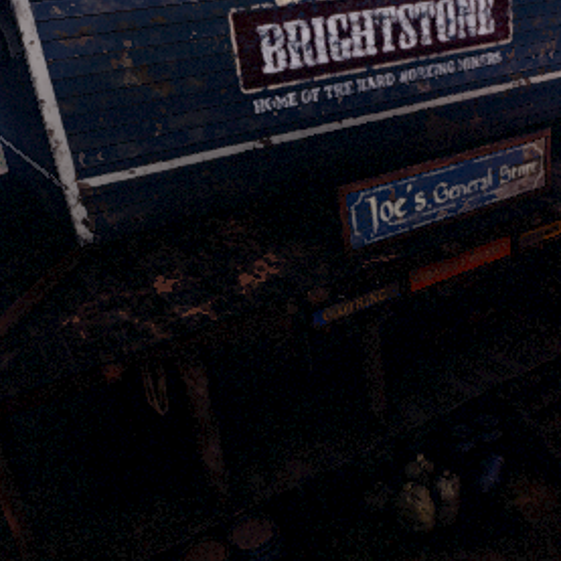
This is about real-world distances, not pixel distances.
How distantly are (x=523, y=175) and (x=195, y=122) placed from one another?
4.55m

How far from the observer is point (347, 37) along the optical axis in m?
9.29

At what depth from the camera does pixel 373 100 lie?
9.76 m

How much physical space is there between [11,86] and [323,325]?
6098 mm

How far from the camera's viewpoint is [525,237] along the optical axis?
926 cm

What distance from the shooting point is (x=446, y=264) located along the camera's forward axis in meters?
8.67

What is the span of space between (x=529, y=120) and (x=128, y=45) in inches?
281

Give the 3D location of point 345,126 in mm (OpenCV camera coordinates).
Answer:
(989, -2314, 9635)

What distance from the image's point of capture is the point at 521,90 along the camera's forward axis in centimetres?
1106

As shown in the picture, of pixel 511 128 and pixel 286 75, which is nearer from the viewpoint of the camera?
pixel 286 75

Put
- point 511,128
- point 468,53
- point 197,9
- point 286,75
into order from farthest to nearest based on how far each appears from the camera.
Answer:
point 511,128, point 468,53, point 286,75, point 197,9

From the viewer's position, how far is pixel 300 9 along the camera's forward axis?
349 inches

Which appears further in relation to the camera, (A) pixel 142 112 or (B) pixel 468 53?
(B) pixel 468 53

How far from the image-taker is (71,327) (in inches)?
275

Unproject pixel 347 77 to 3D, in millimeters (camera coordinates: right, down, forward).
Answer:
(999, -2981, 9445)

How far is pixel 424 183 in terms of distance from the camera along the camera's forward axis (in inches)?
319

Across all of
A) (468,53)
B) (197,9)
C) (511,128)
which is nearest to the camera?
(197,9)

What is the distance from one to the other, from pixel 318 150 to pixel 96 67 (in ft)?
10.8

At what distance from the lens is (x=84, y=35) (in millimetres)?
7714

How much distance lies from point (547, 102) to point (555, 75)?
0.47 metres

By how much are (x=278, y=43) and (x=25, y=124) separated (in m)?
3.96

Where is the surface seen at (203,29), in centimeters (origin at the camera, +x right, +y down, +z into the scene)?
(-96, -322, 833)
